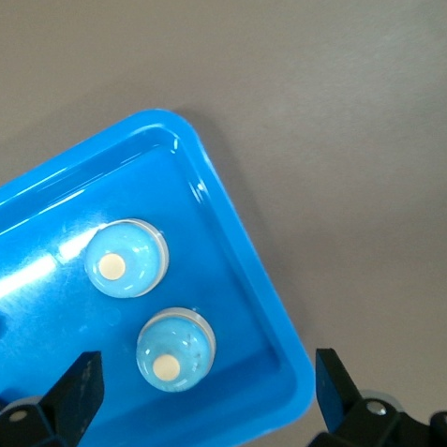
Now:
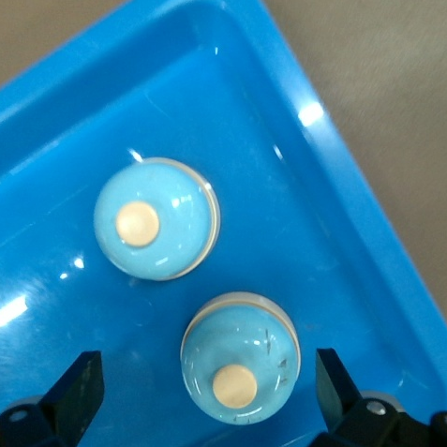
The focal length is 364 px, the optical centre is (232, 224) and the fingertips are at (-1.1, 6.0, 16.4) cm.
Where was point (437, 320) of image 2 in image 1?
[292, 334]
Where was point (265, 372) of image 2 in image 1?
[186, 360]
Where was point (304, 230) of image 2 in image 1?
[221, 268]
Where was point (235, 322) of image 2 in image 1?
[171, 328]
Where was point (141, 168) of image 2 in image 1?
[114, 230]
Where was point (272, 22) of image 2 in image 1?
[201, 146]
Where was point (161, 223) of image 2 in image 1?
[127, 265]
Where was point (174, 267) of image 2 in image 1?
[137, 290]
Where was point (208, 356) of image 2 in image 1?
[153, 348]
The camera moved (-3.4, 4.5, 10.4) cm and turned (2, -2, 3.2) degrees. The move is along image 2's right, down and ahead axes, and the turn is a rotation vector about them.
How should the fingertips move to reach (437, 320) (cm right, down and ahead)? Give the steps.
In image 1: (292, 334)
Lens distortion: small
Without the rotation = (292, 334) rotated by (-2, 2, -3.2) degrees = (312, 345)
Shift in x = 312 - 437 = -125 px
Pixels from centre = 312 - 232 = 80 px
Depth = (focal length * move right - pixels from centre * move ahead) / shift = (364 * (-3.4) - 80 * 10.4) / (-125) = (-1237.6 - 832) / (-125) = -2069.6 / (-125) = 16.6 cm
Right of the camera = (x - centre x) * depth / focal length = (437 - 232) * 16.6 / 364 = 9.3 cm
Down from the camera = (y - centre y) * depth / focal length = (320 - 224) * 16.6 / 364 = 4.4 cm
From the fingertips = (right, down, depth) - fingertips = (9.3, 4.4, 16.6) - (-1.1, 6.0, 16.4) = (10.4, -1.6, 0.2) cm
If I closed now, would that point be between the fingertips? no
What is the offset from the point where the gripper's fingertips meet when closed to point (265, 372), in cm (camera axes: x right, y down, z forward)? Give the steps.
In image 1: (186, 360)
Lens distortion: small
Without the rotation = (186, 360) rotated by (-2, 2, -3.2) degrees = (206, 376)
Shift in x = 206 - 265 = -59 px
Pixels from centre = 206 - 232 = -26 px
Depth = (focal length * move right - pixels from centre * move ahead) / shift = (364 * (-3.4) - (-26) * 10.4) / (-59) = (-1237.6 - (-270.4)) / (-59) = -967.2 / (-59) = 16.4 cm
Right of the camera = (x - centre x) * depth / focal length = (265 - 232) * 16.4 / 364 = 1.5 cm
Down from the camera = (y - centre y) * depth / focal length = (372 - 224) * 16.4 / 364 = 6.7 cm
From the fingertips = (right, down, depth) - fingertips = (1.5, 6.7, 16.4) - (-1.1, 6.0, 16.4) = (2.6, 0.7, 0.0) cm
If I closed now, would that point be between the fingertips? maybe
